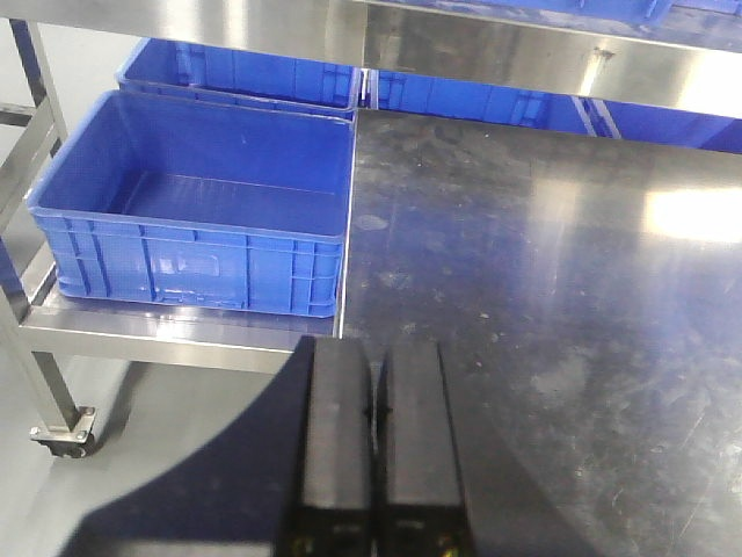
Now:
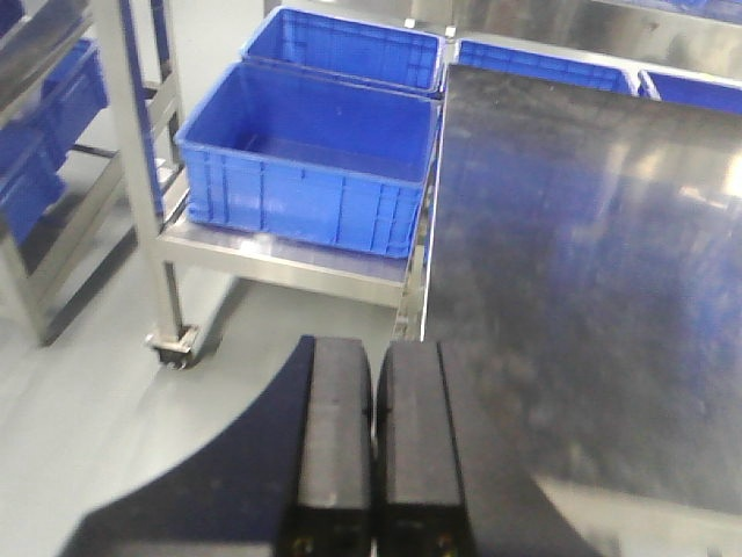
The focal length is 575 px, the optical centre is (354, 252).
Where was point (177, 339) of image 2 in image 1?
[70, 429]
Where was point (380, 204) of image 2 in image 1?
[296, 262]
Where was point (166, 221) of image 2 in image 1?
[31, 301]
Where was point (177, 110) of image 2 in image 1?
[61, 136]
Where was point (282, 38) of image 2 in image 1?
[174, 49]
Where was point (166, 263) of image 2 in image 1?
[37, 352]
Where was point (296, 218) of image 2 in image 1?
[195, 284]
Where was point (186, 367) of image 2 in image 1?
[87, 454]
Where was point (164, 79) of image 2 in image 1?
[38, 102]
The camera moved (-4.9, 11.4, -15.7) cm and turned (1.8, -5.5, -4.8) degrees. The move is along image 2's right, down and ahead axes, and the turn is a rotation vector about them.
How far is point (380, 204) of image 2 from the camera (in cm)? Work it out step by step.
Same point in image 1: (296, 262)
Lens distortion: small
Without the rotation = (296, 262) rotated by (-1.8, 5.5, 4.8) degrees = (350, 277)
Parallax in y = 277 - 204 = 73 px
Pixels from centre = 277 - 252 = 25 px
Depth = (focal length × move down - pixels from centre × move ahead) / parallax = (575 × 11.4 - 25 × (-15.7)) / 73 = (6555 - (-392.5)) / 73 = 6947.5 / 73 = 95.2 cm
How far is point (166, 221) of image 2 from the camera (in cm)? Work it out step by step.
Same point in image 1: (31, 301)
Lens distortion: small
Without the rotation = (31, 301) rotated by (-1.8, 5.5, 4.8) degrees = (96, 293)
Parallax in y = 293 - 221 = 72 px
Pixels from centre = 293 - 252 = 41 px
Depth = (focal length × move down - pixels from centre × move ahead) / parallax = (575 × 11.4 - 41 × (-15.7)) / 72 = (6555 - (-643.7)) / 72 = 7198.7 / 72 = 100.0 cm
